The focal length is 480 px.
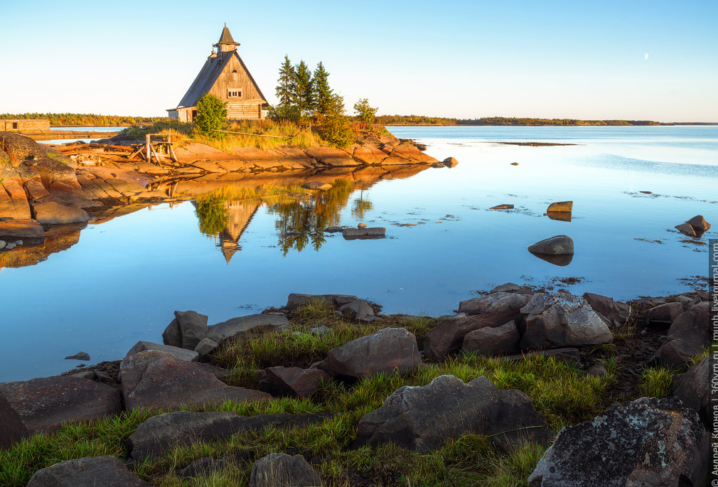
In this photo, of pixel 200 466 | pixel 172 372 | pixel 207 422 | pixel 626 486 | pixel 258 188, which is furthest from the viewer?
pixel 258 188

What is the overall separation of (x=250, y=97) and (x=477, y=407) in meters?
51.6

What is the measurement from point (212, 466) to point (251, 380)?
282cm

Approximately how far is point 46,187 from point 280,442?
74.6 ft

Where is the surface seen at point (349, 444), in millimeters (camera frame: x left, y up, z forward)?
(93, -1930, 4572)

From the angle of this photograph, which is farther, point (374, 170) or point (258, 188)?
point (374, 170)

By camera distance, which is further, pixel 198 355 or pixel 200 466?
pixel 198 355

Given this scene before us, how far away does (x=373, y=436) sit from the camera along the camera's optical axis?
4.47 m

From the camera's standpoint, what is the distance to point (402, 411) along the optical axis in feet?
14.9

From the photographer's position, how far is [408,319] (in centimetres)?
930

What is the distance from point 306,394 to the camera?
5.93 metres

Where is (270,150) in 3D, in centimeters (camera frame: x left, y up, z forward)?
(753, 792, 4046)

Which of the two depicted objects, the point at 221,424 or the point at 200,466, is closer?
the point at 200,466

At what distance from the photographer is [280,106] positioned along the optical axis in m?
49.0

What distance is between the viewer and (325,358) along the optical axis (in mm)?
6564

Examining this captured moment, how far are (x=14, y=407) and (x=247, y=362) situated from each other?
3008 millimetres

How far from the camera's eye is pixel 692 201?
25.1 meters

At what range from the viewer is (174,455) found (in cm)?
410

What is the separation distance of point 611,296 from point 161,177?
98.8 ft

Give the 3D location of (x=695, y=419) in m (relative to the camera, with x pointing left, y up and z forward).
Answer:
(-2.57, -1.35, 3.64)

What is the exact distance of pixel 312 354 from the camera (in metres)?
7.48

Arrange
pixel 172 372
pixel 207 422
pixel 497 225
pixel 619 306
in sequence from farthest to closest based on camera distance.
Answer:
pixel 497 225 > pixel 619 306 > pixel 172 372 > pixel 207 422

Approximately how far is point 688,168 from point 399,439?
4668 centimetres
